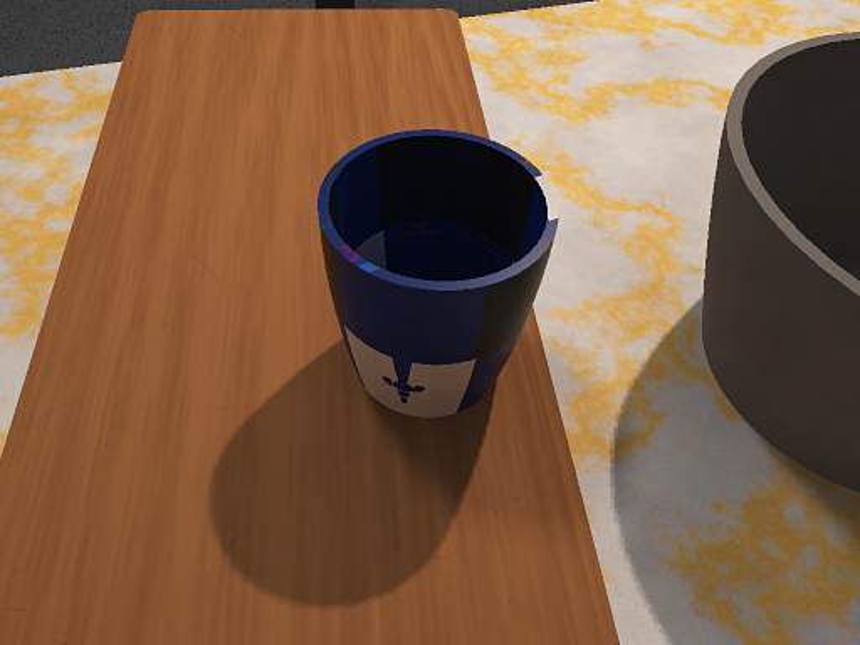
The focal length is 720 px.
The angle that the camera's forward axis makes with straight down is 40 deg.
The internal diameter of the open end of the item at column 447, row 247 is 6.9 cm.
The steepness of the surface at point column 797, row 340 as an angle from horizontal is 76 deg.
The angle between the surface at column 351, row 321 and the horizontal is 84 deg.
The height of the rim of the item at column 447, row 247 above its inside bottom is 7.5 cm.
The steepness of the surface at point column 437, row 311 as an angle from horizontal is 89 deg.
